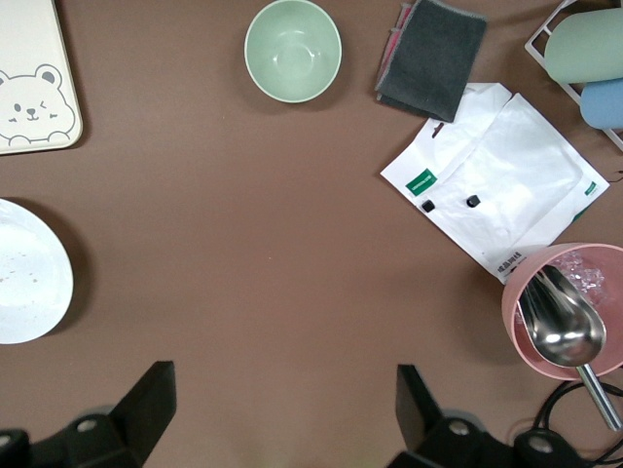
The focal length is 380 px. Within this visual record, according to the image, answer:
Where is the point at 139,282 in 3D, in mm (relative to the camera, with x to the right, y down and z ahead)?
(-272, 73, 585)

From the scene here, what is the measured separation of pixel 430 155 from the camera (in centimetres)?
53.5

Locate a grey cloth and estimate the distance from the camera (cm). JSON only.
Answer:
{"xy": [432, 59], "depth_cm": 50.4}

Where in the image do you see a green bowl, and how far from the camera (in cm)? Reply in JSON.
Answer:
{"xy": [292, 49], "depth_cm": 50.4}

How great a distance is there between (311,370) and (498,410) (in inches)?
13.15

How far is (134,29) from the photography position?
1.660 feet

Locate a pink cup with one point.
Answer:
(610, 310)

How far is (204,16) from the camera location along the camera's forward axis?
19.85 inches

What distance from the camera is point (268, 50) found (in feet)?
1.624

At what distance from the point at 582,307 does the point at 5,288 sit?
86.1 centimetres

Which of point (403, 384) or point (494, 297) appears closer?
point (403, 384)

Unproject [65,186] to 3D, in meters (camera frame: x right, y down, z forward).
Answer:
(-0.366, -0.072, 0.550)

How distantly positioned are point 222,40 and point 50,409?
65.6 cm

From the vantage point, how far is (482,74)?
1.730ft

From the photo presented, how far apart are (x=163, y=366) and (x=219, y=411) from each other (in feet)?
1.844

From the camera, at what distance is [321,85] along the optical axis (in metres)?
0.489

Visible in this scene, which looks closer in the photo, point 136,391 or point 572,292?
point 136,391

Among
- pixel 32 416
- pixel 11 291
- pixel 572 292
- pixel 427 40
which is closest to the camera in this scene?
pixel 427 40

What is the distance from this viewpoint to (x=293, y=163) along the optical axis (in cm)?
54.9

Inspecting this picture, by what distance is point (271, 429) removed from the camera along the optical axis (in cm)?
64.5
